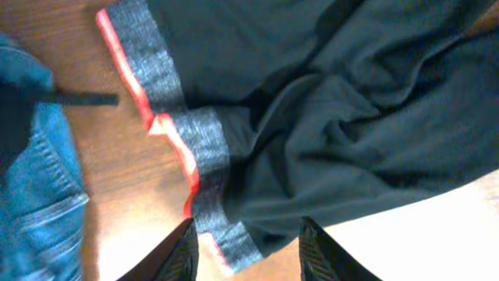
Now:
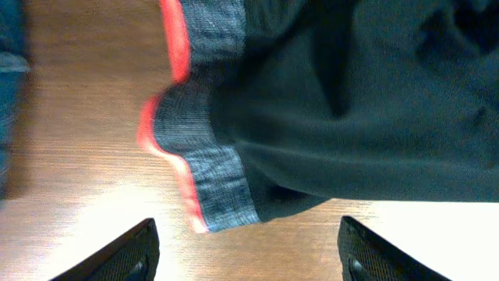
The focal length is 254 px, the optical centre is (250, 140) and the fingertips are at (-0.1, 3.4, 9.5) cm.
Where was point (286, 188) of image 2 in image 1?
[274, 234]
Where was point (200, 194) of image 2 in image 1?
[223, 251]
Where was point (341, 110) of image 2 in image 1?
[292, 194]
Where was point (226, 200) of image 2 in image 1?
[240, 250]
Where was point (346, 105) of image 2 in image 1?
[294, 191]
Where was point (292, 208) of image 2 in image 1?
[280, 244]
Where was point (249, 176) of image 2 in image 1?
[250, 231]
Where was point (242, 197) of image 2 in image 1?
[249, 246]
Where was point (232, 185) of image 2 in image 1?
[241, 239]
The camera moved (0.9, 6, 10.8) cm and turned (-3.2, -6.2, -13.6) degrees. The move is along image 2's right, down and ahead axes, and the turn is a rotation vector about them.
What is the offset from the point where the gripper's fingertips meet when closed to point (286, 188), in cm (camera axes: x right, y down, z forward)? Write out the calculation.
Match in image 1: (274, 234)
Lens distortion: small
Corrected for the turn = (274, 234) rotated by (3.2, 6.2, 13.6) degrees = (280, 225)
Shift in y = 225 − 188 = 37 px
Pixels from centre = 225 − 140 = 85 px
Depth = (focal length × move down − pixels from centre × move ahead) ÷ shift = (254 × 6 − 85 × 10.8) ÷ 37 = (1524 − 918) ÷ 37 = 606 ÷ 37 = 16.4 cm
Right of the camera = (x − centre x) × depth ÷ focal length = (286 − 250) × 16.4 ÷ 254 = 2.3 cm
Down from the camera = (y − centre y) × depth ÷ focal length = (188 − 140) × 16.4 ÷ 254 = 3.1 cm
Offset = (right, down, depth) − fingertips = (2.3, 3.1, 16.4) − (-0.1, 3.4, 9.5) = (2.4, -0.3, 6.9) cm
Would the fingertips close on that exact spot? no
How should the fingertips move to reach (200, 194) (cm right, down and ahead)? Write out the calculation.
Match in image 1: (223, 251)
Lens distortion: small
Corrected for the turn = (223, 251) rotated by (3.2, 6.2, 13.6) degrees = (228, 228)
Shift in y = 228 − 194 = 34 px
Pixels from centre = 228 − 140 = 88 px
Depth = (focal length × move down − pixels from centre × move ahead) ÷ shift = (254 × 6 − 88 × 10.8) ÷ 34 = (1524 − 950.4) ÷ 34 = 573.6 ÷ 34 = 16.9 cm
Right of the camera = (x − centre x) × depth ÷ focal length = (200 − 250) × 16.9 ÷ 254 = -3.3 cm
Down from the camera = (y − centre y) × depth ÷ focal length = (194 − 140) × 16.9 ÷ 254 = 3.6 cm
Offset = (right, down, depth) − fingertips = (-3.3, 3.6, 16.9) − (-0.1, 3.4, 9.5) = (-3.2, 0.2, 7.4) cm
Would the fingertips close on that exact spot? no
